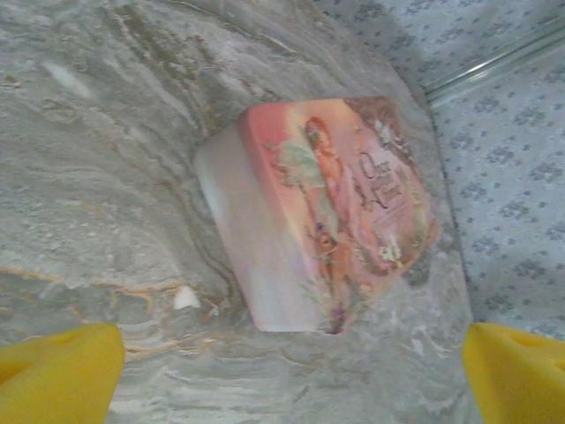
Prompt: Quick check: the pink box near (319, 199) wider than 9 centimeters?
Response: Yes.

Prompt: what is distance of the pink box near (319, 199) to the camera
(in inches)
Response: 10.6 inches.

